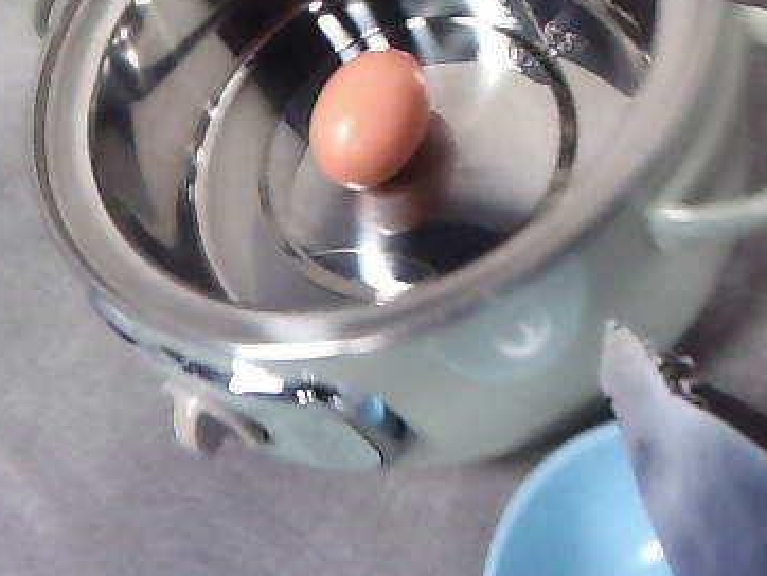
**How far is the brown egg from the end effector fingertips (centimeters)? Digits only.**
22.9

